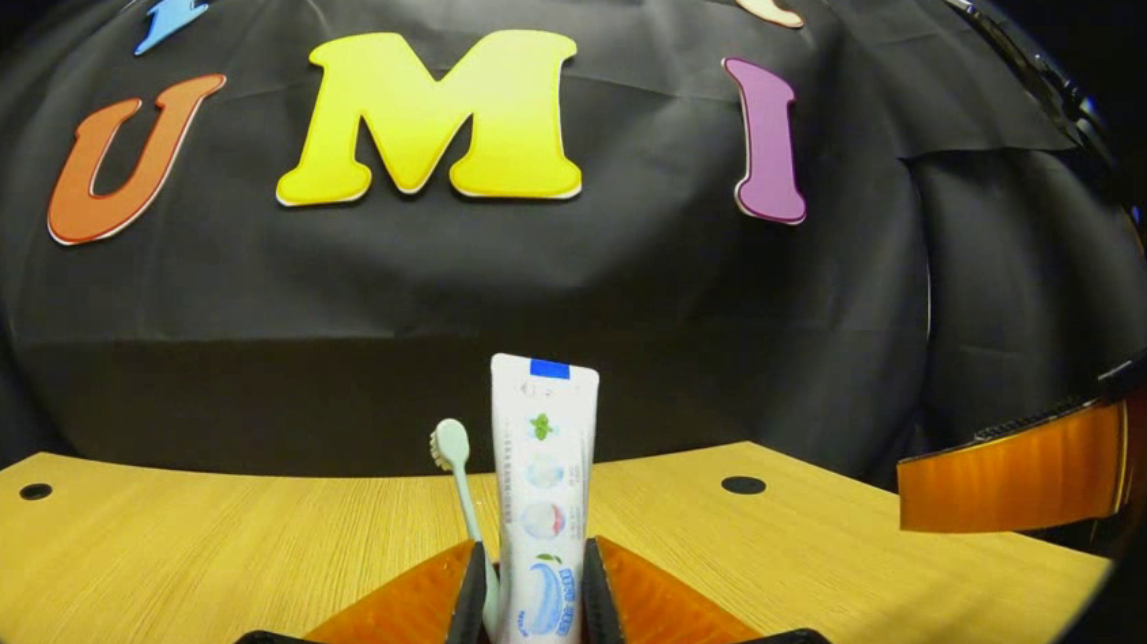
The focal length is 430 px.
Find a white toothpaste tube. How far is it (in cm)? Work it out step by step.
Position in the image: (542, 472)
Edges: (501, 511), (588, 512)
Size in the image = √((588 - 501)² + (512 - 511)²) = 87 px
Physical size ≈ 2.6 cm
Depth = focal length · physical size / size in the image = 430 · 2.6 / 87 = 12.9 cm
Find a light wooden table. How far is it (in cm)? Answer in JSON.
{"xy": [220, 540], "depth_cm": 25.0}
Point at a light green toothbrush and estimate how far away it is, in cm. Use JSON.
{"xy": [453, 457], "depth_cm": 18.2}
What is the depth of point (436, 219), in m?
0.421
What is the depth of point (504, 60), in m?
0.399
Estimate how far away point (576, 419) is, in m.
0.127
